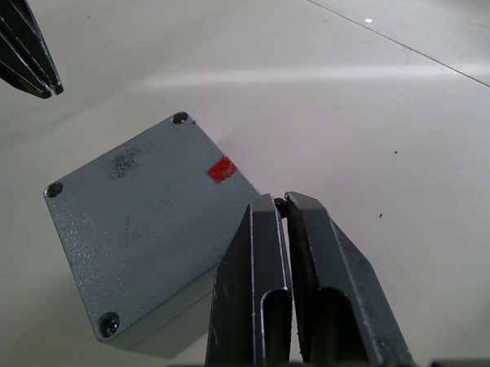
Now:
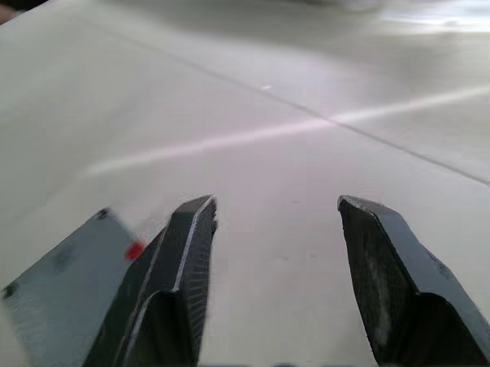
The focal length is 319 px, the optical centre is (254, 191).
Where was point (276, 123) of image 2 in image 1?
[380, 62]
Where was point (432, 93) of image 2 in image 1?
out of view
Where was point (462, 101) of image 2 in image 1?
out of view
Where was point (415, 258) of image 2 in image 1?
on the gripper
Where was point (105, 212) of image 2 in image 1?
[181, 116]
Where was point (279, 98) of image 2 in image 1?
[383, 35]
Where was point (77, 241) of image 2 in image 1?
[146, 144]
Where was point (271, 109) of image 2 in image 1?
[373, 46]
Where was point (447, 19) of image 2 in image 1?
out of view
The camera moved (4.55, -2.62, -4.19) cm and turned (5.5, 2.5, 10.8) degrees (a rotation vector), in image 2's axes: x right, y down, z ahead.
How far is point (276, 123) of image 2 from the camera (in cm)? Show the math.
Match in image 1: (380, 62)
Lens distortion: small
Without the rotation = (380, 62) rotated by (-5.5, -2.5, -10.8) degrees = (338, 79)
Parallax in x = 338 - 276 = 62 px
Pixels from centre = 338 - 254 = 84 px
Depth = (focal length * move right - pixels from centre * move ahead) / parallax = (319 * 4.55 - 84 * (-4.19)) / 62 = (1451.45 - (-351.96)) / 62 = 1803.41 / 62 = 29.1 cm
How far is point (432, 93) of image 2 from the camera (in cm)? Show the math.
Match in image 1: out of view, so can't triangulate
Depth by eye ~ 26.4 cm
